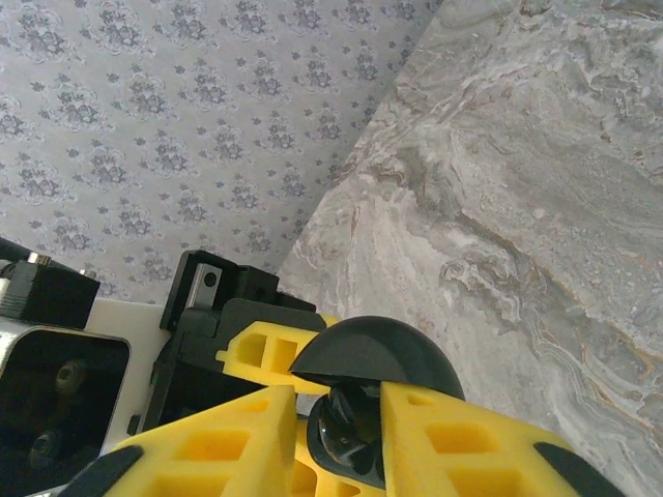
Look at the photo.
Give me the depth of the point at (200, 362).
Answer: 0.142 m
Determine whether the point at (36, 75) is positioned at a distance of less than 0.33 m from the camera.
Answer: No
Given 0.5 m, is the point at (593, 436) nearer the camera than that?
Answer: Yes
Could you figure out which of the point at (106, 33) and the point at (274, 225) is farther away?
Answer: The point at (274, 225)
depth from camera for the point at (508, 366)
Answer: 0.335 m
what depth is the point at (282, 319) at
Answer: 0.135 m
